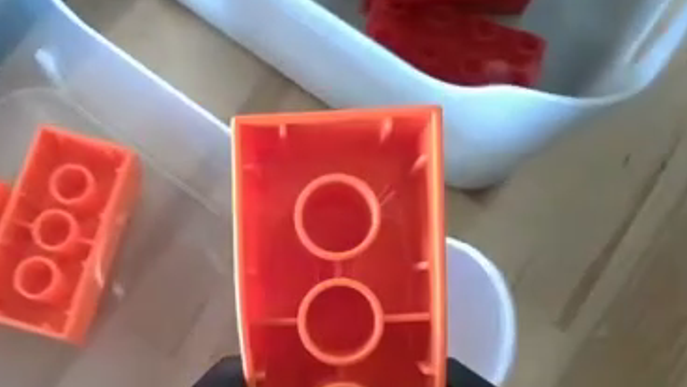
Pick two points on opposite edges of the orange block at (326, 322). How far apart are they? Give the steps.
Actual size ≈ 3.2 cm
Endpoints: (239, 324), (443, 320)
Apparent size = √((443 − 239)² + (324 − 320)²) = 204 px
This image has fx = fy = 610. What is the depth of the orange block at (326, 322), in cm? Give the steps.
Depth = focal length × actual size / apparent size = 610 × 3.2 / 204 = 9.6 cm
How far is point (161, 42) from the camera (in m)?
0.230
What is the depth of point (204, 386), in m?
0.092
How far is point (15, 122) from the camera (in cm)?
22.0
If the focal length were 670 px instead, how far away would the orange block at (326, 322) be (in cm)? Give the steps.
Depth = focal length × actual size / apparent size = 670 × 3.2 / 204 = 10.5 cm
